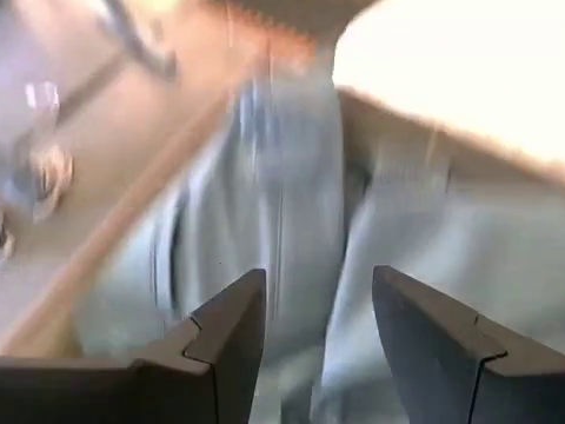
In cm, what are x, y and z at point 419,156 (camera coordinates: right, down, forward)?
(9.0, -3.7, 25.2)

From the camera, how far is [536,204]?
0.21 meters

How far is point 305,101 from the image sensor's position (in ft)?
0.85

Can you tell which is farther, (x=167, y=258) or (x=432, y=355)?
(x=167, y=258)

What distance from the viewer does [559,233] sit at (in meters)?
0.20

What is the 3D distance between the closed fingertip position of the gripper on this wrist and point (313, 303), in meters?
0.12

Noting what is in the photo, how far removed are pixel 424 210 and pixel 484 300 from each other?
0.183 ft

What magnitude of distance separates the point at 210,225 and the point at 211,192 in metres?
0.02

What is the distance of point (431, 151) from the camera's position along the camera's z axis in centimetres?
25.3

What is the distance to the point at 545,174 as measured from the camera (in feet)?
0.76

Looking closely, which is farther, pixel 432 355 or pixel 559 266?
pixel 559 266

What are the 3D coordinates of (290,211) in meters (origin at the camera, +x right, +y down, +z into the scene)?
(0.005, 0.000, 0.234)

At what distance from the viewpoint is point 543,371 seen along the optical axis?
0.05 m

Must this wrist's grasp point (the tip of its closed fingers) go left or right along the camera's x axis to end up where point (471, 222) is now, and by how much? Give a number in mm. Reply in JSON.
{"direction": "right", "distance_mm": 93}

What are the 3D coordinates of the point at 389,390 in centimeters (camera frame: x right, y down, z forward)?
(5.3, 8.9, 18.8)

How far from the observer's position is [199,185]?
0.843ft

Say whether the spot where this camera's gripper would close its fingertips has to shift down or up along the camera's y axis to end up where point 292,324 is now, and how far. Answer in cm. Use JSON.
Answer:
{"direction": "down", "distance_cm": 4.5}

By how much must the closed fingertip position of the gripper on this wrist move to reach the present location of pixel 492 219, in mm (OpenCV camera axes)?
(104, -16, 96)

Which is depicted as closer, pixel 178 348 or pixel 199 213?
pixel 178 348

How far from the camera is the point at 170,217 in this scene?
10.09 inches

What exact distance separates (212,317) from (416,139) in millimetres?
226

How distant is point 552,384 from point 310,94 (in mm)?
240

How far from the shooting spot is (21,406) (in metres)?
0.03

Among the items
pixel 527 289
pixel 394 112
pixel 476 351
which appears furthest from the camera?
pixel 394 112

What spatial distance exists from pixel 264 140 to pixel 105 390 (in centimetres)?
22.9

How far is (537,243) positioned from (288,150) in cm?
15.0

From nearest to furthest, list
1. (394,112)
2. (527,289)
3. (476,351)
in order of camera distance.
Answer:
(476,351) → (527,289) → (394,112)
